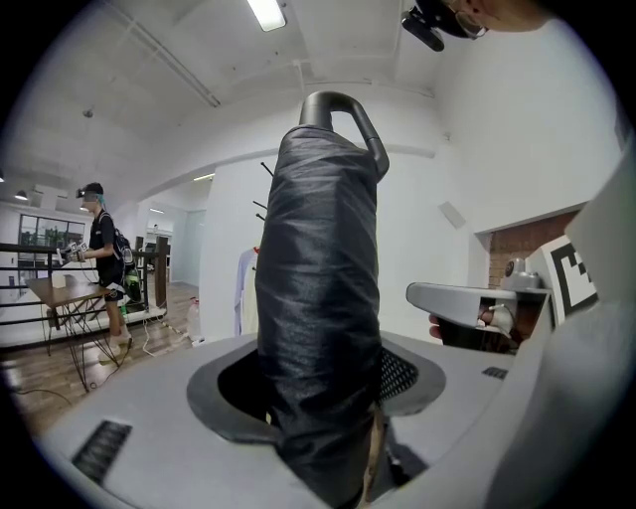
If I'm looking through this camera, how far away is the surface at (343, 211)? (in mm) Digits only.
67
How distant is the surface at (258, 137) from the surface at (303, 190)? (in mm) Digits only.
1901
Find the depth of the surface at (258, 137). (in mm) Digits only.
1340
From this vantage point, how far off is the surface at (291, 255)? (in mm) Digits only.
65
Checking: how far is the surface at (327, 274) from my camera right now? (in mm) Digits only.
62
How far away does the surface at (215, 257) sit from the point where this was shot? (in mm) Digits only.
1405
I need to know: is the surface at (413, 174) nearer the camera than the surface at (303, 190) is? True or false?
false
